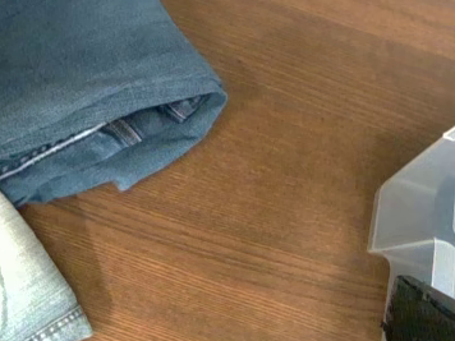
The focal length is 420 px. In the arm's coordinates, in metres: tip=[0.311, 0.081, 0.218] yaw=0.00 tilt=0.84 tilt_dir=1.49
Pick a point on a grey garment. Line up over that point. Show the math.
Grey garment: pixel (88, 96)
Where the gripper would land: (161, 314)
Error right in the picture: about -0.058 m
Error up in the picture: about 0.145 m
Picture right, in the arm's axes = (cos(yaw), sin(yaw)) = (cos(0.00), sin(0.00)) = (1.000, 0.000)
Picture up, in the arm's axes = (-sin(yaw), cos(yaw)) = (0.000, 1.000)
Move = error right * picture right + error up * picture up = -0.058 * (1.000, 0.000) + 0.145 * (0.000, 1.000) = (-0.058, 0.145) m
New position = tip + move = (0.311, 0.081) + (-0.058, 0.145) = (0.253, 0.226) m
Distance to move = sqrt((-0.058)^2 + 0.145^2) = 0.156 m
Lined up to begin with (within 0.02 m)? 0.156 >= 0.02, so no
